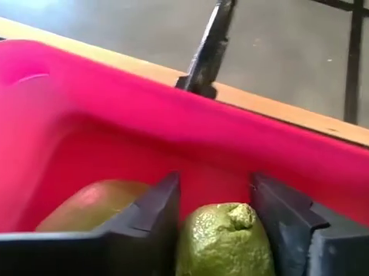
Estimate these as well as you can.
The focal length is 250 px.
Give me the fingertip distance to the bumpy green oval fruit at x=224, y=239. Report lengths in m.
About 0.036 m from the bumpy green oval fruit at x=224, y=239.

